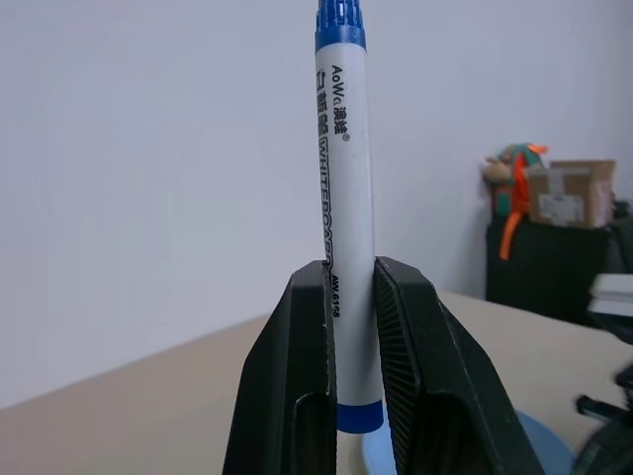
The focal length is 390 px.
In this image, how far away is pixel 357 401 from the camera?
0.10 meters

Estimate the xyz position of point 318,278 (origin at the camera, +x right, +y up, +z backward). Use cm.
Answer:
(0.0, -0.8, -8.1)

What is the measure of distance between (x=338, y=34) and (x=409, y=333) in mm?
69

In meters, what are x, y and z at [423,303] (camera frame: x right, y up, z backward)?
(0.019, -0.011, -0.071)

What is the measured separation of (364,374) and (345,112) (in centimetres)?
6.3

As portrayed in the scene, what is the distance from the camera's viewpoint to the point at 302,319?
0.222 feet

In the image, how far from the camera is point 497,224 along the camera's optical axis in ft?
3.43

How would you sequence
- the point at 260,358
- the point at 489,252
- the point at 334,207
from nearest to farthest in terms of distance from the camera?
the point at 260,358 → the point at 334,207 → the point at 489,252

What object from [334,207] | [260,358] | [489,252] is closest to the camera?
[260,358]

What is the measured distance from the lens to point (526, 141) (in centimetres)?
107.4

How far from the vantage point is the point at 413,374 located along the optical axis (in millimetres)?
60

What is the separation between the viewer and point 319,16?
9.1 cm

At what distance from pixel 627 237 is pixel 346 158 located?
1.03m

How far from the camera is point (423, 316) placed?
0.07m

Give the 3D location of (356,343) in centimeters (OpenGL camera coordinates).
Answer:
(0.9, -2.5, -9.4)

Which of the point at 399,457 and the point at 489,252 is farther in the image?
the point at 489,252

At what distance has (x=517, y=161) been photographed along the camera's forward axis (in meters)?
0.99

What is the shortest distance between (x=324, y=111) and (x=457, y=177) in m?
0.93

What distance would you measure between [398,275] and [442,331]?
0.02 m

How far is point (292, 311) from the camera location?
70 mm

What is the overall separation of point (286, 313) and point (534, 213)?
107.1cm
